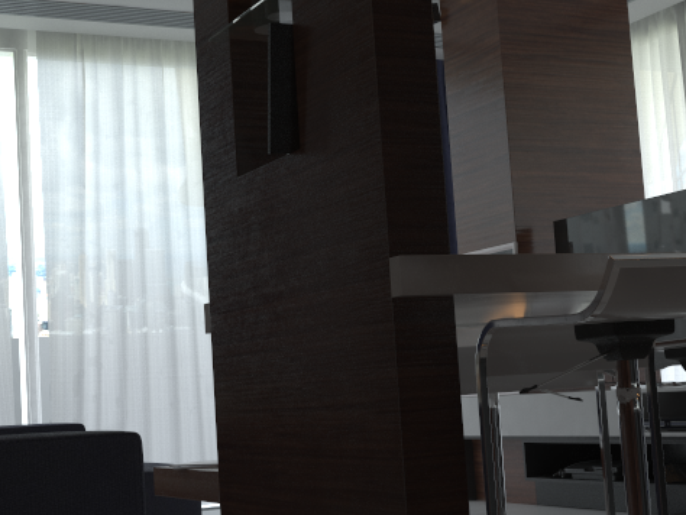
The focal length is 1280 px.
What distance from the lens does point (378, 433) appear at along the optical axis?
193 cm

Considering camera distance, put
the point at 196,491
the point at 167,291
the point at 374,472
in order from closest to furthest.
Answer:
the point at 374,472, the point at 196,491, the point at 167,291

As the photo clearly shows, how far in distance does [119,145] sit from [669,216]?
3021 mm

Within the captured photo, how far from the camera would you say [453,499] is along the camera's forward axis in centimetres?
190

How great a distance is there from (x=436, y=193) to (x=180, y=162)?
5.21m

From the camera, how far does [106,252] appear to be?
6.82 meters

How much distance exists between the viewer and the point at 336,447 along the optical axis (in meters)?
2.05

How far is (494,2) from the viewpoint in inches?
240

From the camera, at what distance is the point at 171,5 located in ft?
21.1

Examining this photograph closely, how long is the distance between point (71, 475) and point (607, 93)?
390 cm

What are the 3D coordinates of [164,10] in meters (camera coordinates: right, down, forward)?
(-0.91, -1.25, 6.49)

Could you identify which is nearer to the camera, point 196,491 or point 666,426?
point 196,491

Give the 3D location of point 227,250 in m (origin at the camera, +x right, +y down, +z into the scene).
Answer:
(-0.22, -0.01, 2.45)

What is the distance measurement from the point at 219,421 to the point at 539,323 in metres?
0.73

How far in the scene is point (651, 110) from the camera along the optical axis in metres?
7.36

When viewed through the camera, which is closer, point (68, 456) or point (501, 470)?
point (501, 470)

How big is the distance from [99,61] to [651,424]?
509 centimetres

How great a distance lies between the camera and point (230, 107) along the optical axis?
7.96ft

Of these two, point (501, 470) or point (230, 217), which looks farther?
point (501, 470)

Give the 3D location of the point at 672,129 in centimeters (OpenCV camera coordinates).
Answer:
(183, -71, 714)

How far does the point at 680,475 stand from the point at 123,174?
334cm

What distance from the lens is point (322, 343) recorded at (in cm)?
209

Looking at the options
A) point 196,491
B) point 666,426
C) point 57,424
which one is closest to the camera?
point 196,491
